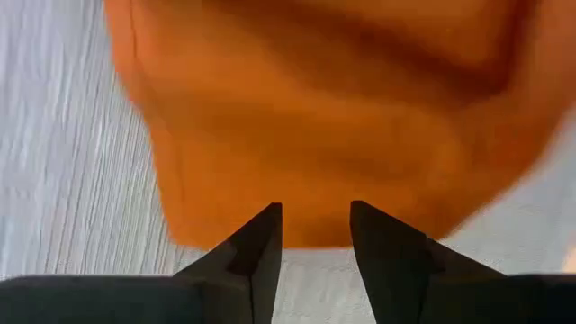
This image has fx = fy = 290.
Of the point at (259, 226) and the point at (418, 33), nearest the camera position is the point at (259, 226).
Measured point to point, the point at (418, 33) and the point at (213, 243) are 14.2 centimeters apart.
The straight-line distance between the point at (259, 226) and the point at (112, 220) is 9.8 centimeters.
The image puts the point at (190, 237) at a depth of 14.6 centimeters.
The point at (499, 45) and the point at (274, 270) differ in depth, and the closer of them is the point at (274, 270).
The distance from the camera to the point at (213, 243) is 14.8 centimeters.
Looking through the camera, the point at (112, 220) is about 14.0 centimeters away.
